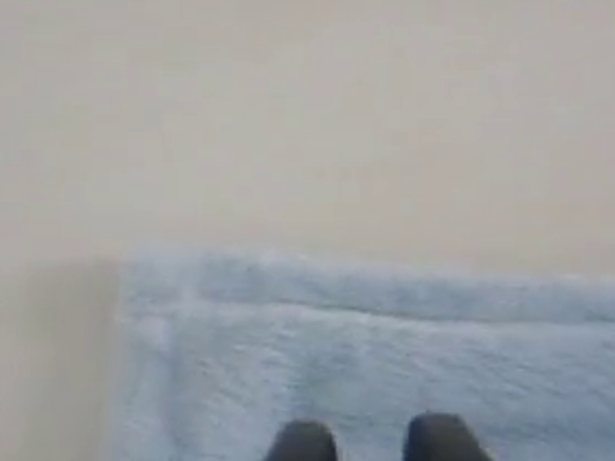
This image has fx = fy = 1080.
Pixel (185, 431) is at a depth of 0.27 meters.
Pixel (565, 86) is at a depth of 0.33 meters.
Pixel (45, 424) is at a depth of 0.27 meters.
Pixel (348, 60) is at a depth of 0.33 meters.
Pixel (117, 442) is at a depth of 0.27 meters.
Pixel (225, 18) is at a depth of 0.34 meters.
